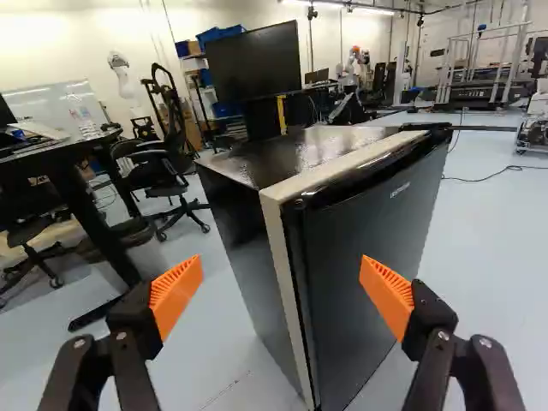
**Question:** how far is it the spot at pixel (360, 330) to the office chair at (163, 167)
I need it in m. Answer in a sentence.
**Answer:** Measured point to point, the spot at pixel (360, 330) and the office chair at (163, 167) are 1.51 m apart.

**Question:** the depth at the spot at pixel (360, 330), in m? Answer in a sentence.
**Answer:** The distance between the lens and the spot at pixel (360, 330) is 0.49 m.

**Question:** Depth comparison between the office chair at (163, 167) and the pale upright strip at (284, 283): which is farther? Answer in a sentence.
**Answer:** Measured from the camera, the farther of the office chair at (163, 167) and the pale upright strip at (284, 283) is the office chair.

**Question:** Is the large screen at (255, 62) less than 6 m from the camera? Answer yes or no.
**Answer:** Yes.

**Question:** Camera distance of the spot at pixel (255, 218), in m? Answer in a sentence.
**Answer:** The estimated depth of the spot at pixel (255, 218) from the camera is 0.34 m.

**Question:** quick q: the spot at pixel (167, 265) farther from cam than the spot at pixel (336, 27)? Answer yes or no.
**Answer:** No.

